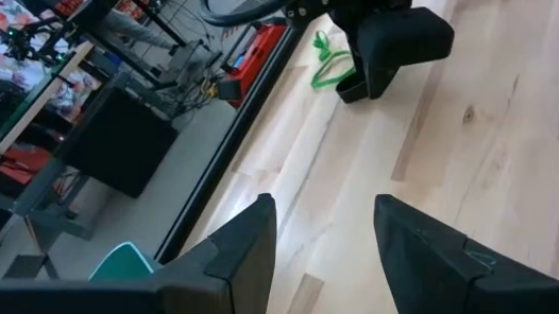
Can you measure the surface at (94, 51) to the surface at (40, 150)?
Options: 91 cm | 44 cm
91 cm

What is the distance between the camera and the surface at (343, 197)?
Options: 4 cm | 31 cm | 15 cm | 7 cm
31 cm

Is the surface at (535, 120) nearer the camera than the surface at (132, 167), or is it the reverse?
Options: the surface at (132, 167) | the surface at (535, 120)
the surface at (535, 120)

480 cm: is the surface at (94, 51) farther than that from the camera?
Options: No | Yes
No

